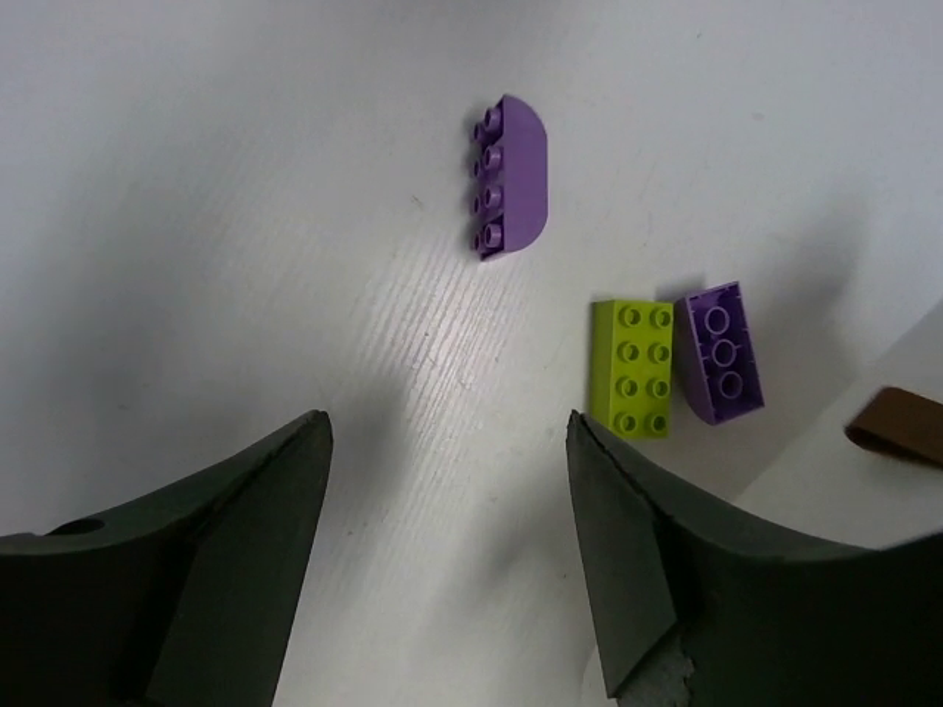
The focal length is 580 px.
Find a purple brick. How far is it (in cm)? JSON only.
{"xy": [715, 361], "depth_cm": 27.4}
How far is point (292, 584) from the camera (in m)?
0.121
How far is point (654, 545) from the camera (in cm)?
8.1
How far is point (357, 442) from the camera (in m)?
0.248
